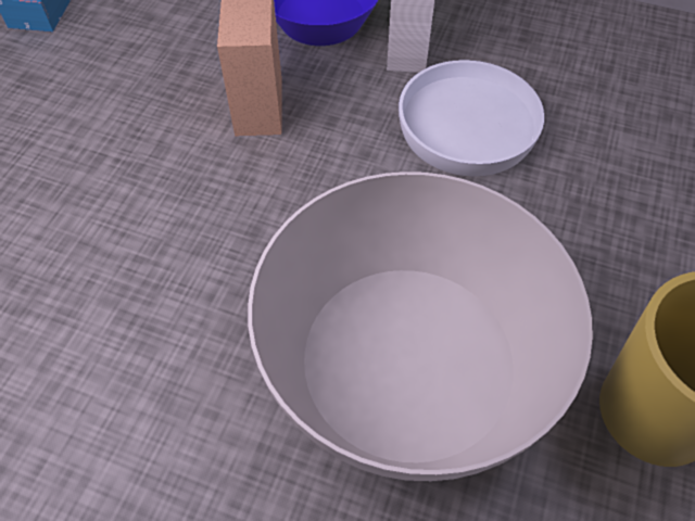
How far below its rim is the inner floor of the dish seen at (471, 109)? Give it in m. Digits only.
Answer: 0.014
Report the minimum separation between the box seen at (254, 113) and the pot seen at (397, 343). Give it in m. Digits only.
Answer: 0.127
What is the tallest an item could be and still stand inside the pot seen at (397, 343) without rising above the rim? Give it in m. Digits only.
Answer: 0.075
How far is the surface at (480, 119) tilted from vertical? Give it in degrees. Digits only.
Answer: 90
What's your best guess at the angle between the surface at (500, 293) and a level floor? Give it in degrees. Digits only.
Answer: 62
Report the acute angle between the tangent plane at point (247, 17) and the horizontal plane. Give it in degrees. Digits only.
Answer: 0
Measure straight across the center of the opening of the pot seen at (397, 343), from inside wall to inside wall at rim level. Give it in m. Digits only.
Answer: 0.189
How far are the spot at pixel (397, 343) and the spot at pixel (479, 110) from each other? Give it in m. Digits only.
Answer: 0.230
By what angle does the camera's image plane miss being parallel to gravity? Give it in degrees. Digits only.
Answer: 57
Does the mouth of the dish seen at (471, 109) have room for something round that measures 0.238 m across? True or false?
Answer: false
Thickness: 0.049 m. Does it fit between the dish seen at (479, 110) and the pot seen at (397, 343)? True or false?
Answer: true
